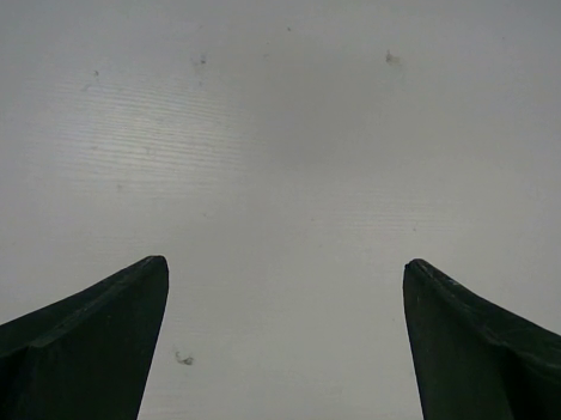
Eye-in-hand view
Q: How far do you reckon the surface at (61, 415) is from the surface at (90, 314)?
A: 2 centimeters
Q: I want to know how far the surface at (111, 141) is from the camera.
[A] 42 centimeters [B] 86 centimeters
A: A
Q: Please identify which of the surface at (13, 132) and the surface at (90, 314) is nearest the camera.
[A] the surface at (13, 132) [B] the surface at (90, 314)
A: B
